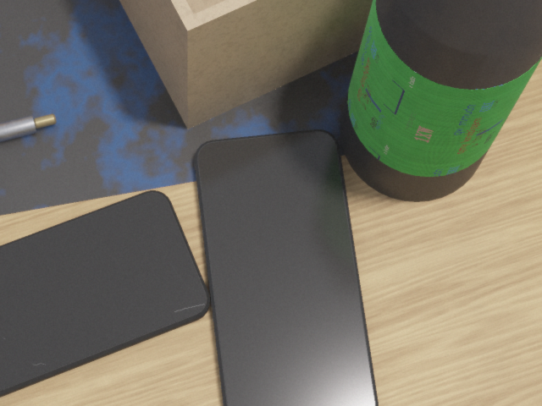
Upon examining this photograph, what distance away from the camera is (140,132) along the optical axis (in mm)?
734

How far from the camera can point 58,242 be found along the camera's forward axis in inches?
27.79

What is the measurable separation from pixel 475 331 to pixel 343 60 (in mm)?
157

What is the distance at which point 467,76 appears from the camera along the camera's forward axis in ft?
1.888

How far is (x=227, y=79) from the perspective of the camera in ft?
2.291

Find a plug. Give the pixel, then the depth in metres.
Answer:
(24, 126), 0.722 metres

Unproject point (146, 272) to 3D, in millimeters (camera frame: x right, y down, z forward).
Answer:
(-61, 34, 703)

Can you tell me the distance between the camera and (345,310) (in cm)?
70.3

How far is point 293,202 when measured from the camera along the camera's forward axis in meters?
0.718

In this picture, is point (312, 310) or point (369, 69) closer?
point (369, 69)

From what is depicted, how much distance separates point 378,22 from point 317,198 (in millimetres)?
145

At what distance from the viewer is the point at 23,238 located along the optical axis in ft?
2.315

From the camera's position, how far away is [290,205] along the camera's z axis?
2.355 feet

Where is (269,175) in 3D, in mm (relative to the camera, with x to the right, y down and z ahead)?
(-1, -14, 722)

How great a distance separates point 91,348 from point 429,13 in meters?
0.249

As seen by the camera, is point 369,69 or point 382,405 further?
point 382,405

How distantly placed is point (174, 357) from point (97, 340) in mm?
38

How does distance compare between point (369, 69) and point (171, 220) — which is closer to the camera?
point (369, 69)
